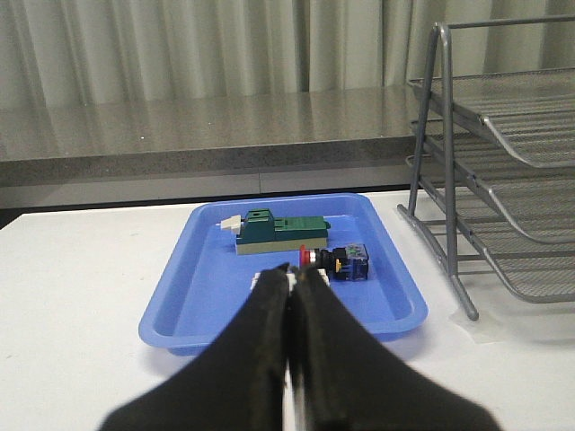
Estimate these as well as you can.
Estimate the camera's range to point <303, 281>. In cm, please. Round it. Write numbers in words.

Eleven centimetres

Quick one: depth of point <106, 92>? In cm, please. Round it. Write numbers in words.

One hundred twenty-five centimetres

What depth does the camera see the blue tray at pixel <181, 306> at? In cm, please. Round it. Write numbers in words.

Forty-seven centimetres

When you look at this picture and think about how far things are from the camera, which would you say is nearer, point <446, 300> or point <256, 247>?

Point <446, 300>

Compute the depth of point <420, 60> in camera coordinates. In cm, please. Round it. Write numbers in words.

One hundred twenty-two centimetres

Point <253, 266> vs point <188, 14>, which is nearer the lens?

Point <253, 266>

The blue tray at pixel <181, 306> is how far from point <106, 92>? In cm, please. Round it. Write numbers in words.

Ninety-six centimetres

